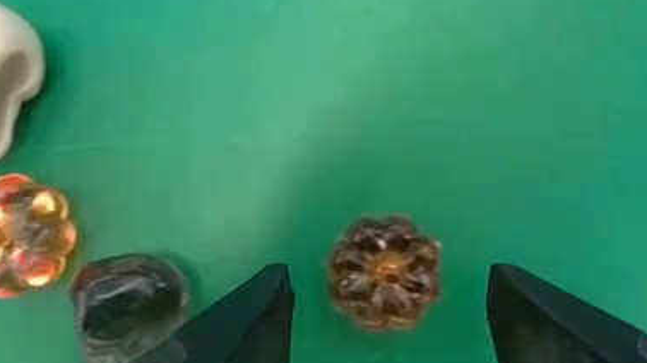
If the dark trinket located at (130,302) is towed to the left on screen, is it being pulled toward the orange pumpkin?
Yes.

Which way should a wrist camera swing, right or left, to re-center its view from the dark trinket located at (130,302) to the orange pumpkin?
Left.

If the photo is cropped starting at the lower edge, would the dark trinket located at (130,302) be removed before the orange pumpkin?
Yes.

